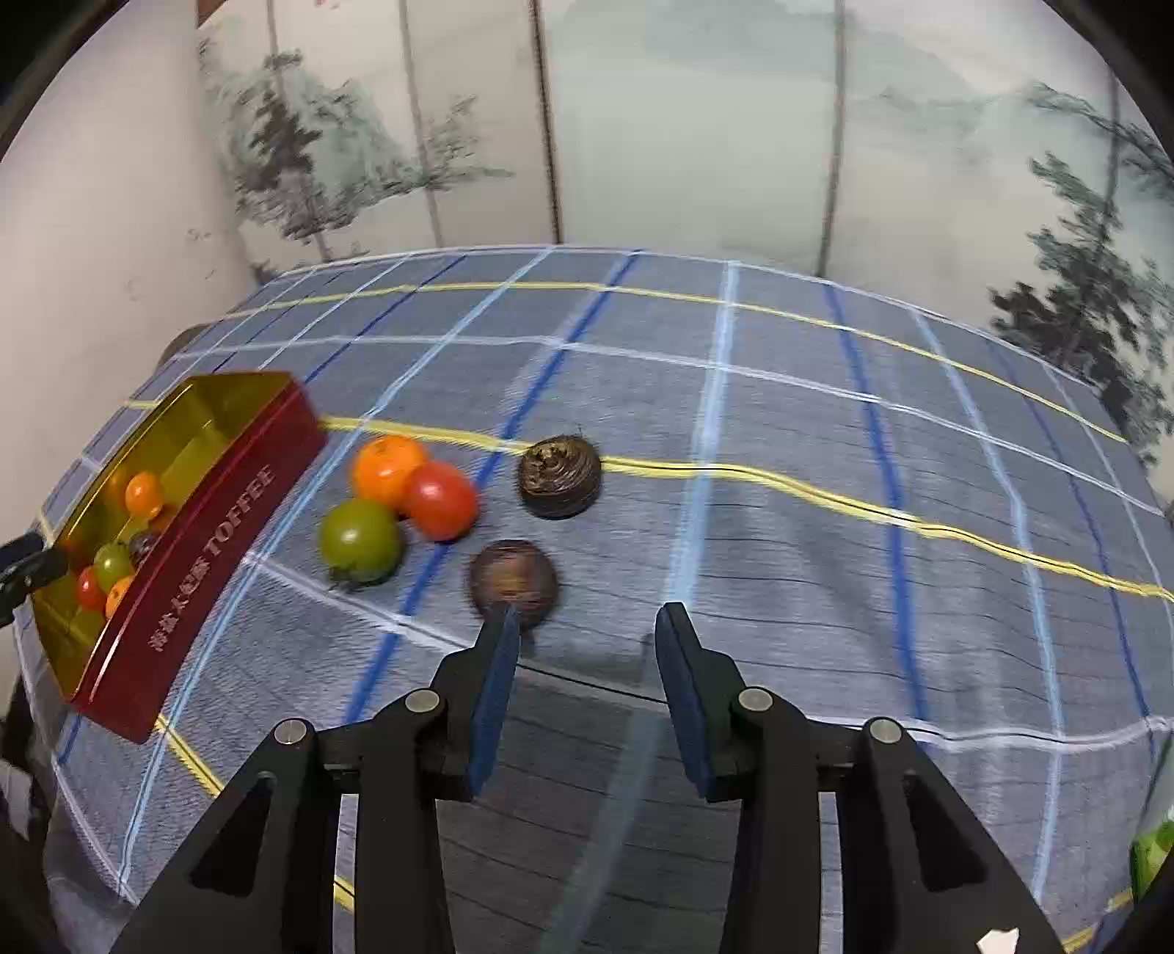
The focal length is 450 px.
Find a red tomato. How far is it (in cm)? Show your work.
Location: (442, 508)
Endpoints: (416, 467), (465, 533)
Apparent size = sqrt((465 - 416)^2 + (533 - 467)^2) = 82 px
True size ≈ 3.5 cm
Depth = focal length * true size / apparent size = 450 * 3.5 / 82 = 19.2 cm
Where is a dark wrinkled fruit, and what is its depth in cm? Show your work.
Location: (560, 472)
Endpoints: (517, 476), (601, 476)
Apparent size = 601 - 517 = 84 px
True size ≈ 3.6 cm
Depth = focal length * true size / apparent size = 450 * 3.6 / 84 = 19.3 cm
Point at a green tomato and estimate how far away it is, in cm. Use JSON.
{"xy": [360, 544], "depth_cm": 16.4}
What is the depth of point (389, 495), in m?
0.19
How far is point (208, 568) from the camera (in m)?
0.17
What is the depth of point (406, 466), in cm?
19.3
